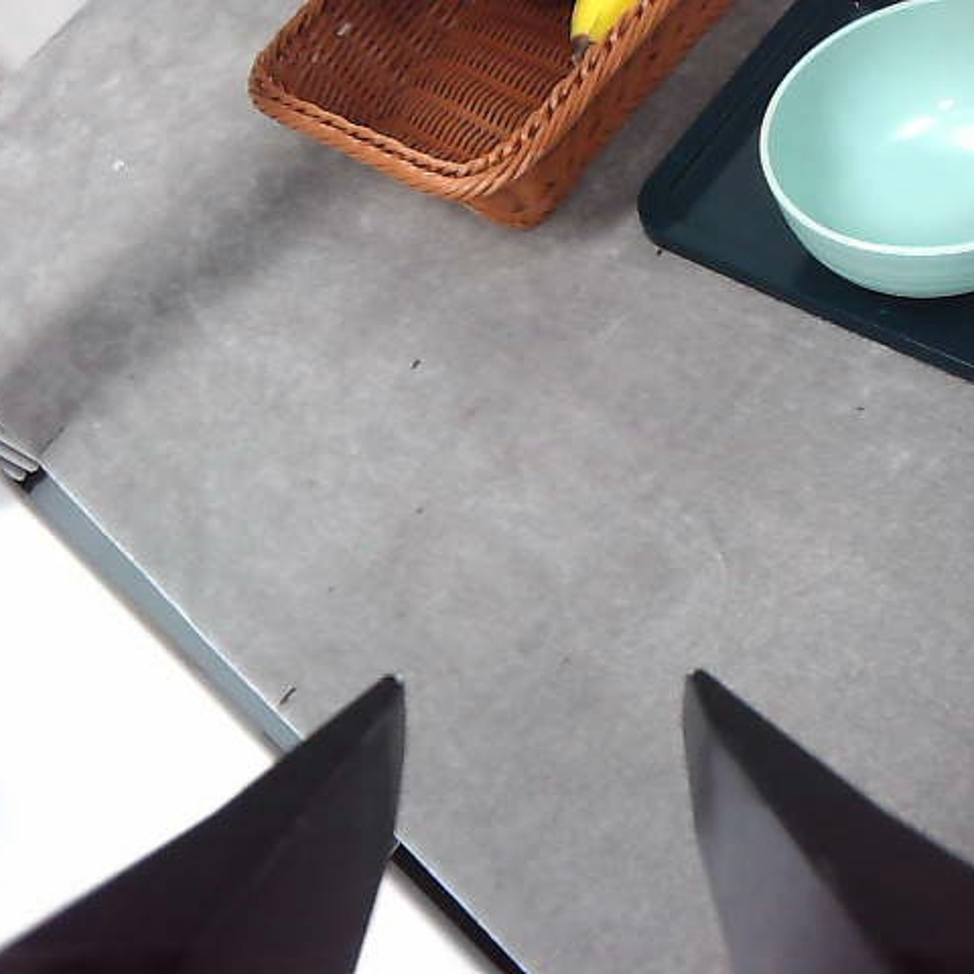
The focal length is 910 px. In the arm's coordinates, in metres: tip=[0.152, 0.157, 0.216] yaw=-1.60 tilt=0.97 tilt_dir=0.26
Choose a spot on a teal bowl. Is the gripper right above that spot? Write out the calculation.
Teal bowl: at (944, 136)
Going straight down, the gripper lands at: (776, 892)
Error right in the image ~ 0.102 m
Error up in the image ~ 0.273 m
Image right, in the arm's axes = (cos(yaw), sin(yaw)) = (cos(-1.60), sin(-1.60)) = (-0.029, -1.000)
Image up, in the arm's axes = (-sin(yaw), cos(yaw)) = (1.000, -0.029)
Move = error right * image right + error up * image up = 0.102 * (-0.029, -1.000) + 0.273 * (1.000, -0.029) = (0.270, -0.110) m
Target = tip + move = (0.152, 0.157) + (0.270, -0.110) = (0.422, 0.047) m
Distance to move = sqrt(0.270**2 + (-0.110)**2) = 0.292 m
Lined up (within 0.02 m)? 0.292 >= 0.02, so no
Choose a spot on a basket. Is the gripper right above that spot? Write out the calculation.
Basket: at (457, 96)
Going straight down, the gripper lands at: (776, 892)
Error right in the image ~ -0.114 m
Error up in the image ~ 0.386 m
Image right, in the arm's axes = (cos(yaw), sin(yaw)) = (cos(-1.60), sin(-1.60)) = (-0.029, -1.000)
Image up, in the arm's axes = (-sin(yaw), cos(yaw)) = (1.000, -0.029)
Move = error right * image right + error up * image up = -0.114 * (-0.029, -1.000) + 0.386 * (1.000, -0.029) = (0.389, 0.103) m
Target = tip + move = (0.152, 0.157) + (0.389, 0.103) = (0.541, 0.260) m
Distance to move = sqrt(0.389**2 + 0.103**2) = 0.402 m
Lined up (within 0.02 m)? 0.402 >= 0.02, so no
